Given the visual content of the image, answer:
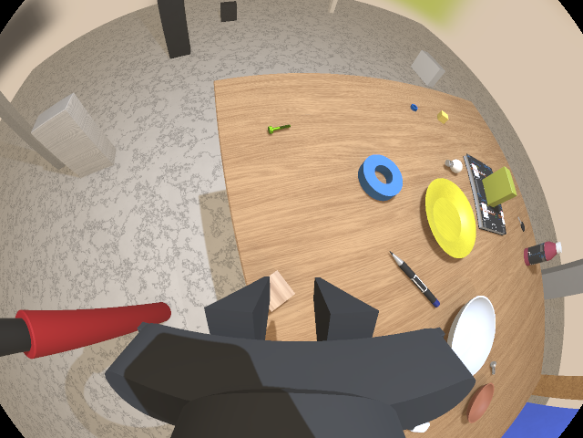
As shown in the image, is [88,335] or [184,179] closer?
[88,335]

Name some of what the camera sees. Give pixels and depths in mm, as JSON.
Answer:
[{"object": "bowl", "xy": [473, 332], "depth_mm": 253}, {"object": "plate", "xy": [450, 217], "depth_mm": 312}, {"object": "cube", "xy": [279, 290], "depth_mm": 211}, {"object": "bulb", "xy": [455, 165], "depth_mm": 334}, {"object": "bolt", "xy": [277, 128], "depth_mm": 300}, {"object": "box", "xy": [499, 187], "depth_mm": 301}]

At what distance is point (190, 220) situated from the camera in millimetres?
919

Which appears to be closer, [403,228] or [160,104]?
[403,228]

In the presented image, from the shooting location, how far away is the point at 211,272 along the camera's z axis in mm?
867

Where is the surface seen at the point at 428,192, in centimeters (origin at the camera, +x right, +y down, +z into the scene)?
(22.4, -4.2, 30.0)

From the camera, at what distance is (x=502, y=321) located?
272 millimetres

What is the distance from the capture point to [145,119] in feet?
3.43

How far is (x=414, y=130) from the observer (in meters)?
0.37

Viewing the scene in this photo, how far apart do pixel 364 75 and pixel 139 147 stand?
179.5cm

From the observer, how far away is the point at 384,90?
0.40 metres

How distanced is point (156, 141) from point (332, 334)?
4.339 feet

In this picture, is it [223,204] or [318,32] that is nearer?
[223,204]

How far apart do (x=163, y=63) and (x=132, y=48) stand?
77.1 centimetres

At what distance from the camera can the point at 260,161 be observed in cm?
28.8

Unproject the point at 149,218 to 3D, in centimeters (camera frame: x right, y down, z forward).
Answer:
(-68.7, -0.2, 88.6)

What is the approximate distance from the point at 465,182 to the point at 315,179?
13.74 inches

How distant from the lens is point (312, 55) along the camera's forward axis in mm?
1473
